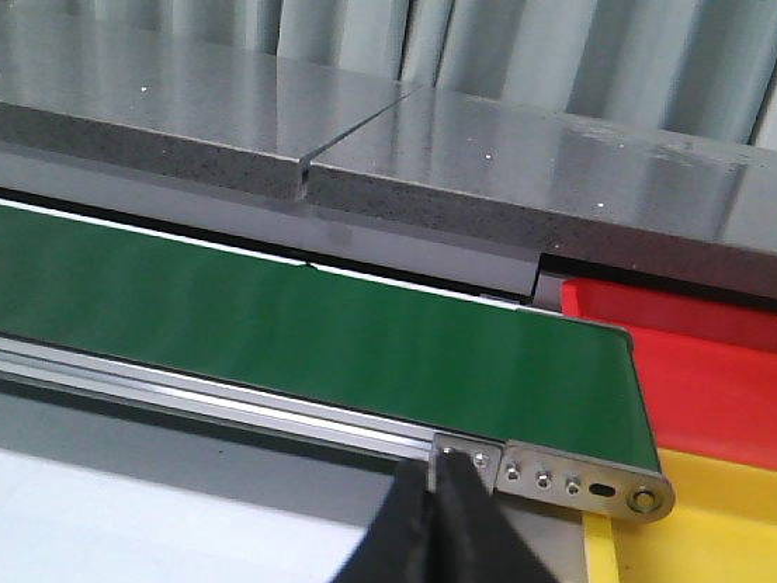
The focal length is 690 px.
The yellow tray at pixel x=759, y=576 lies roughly 0.321 metres from the fingertips.
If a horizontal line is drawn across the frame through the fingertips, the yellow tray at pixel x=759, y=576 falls below it.
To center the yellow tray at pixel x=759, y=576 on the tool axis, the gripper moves 0.170 metres to the right and 0.184 metres down.
